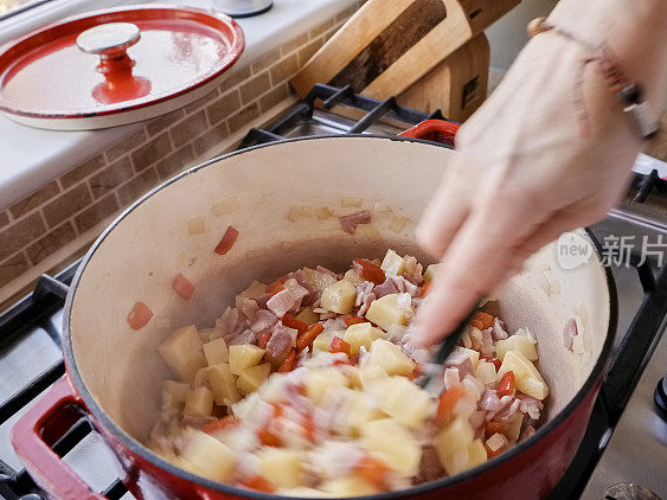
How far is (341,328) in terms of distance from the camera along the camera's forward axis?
76 cm

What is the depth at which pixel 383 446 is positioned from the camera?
513 mm

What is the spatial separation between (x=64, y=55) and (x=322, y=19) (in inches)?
17.3

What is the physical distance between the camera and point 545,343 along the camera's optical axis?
2.26 ft

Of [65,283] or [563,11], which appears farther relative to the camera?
[65,283]

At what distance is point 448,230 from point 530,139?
0.09m

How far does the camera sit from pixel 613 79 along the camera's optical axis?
1.39 feet

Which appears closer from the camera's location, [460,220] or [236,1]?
[460,220]

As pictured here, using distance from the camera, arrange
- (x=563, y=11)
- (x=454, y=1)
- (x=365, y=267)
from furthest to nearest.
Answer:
(x=454, y=1), (x=365, y=267), (x=563, y=11)

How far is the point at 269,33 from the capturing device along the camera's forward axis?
1.11 m

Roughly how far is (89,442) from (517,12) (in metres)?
1.08

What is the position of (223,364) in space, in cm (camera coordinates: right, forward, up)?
(-12, 72, -12)

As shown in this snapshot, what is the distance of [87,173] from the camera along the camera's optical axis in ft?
3.08

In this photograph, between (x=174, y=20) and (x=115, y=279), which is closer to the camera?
(x=115, y=279)

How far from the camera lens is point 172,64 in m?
1.02

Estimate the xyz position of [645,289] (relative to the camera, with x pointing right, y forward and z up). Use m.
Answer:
(0.36, 0.80, -0.05)

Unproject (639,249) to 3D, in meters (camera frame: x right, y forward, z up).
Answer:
(0.39, 0.87, 0.00)

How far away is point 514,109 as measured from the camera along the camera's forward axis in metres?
0.44

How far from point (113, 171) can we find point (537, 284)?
23.9 inches

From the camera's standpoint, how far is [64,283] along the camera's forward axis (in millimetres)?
843

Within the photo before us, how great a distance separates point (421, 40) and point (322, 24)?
24 centimetres

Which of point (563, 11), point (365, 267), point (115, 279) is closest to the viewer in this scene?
point (563, 11)

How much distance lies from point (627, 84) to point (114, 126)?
2.27 feet
